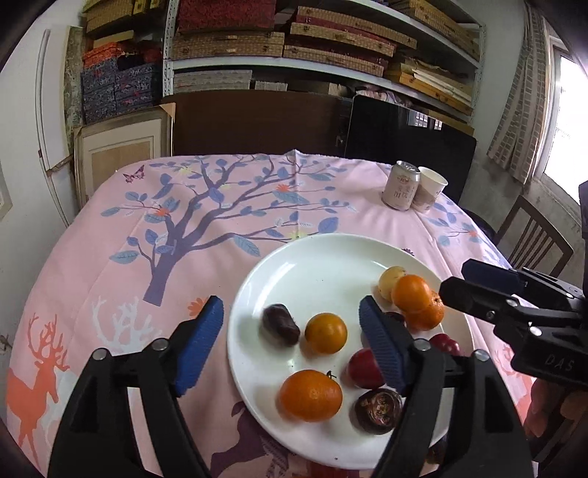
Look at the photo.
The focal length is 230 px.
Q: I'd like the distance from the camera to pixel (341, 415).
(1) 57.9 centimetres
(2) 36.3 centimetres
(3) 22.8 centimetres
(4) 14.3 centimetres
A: 4
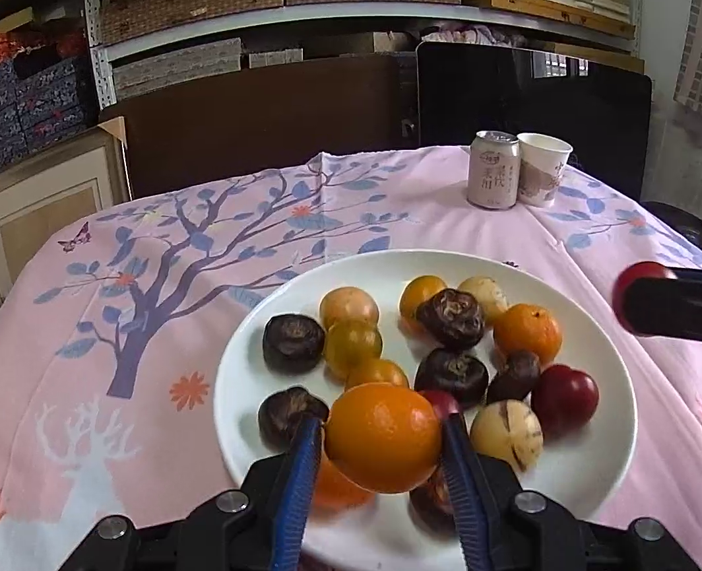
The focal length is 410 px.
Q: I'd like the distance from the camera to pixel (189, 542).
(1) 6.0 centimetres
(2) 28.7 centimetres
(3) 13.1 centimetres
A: 1
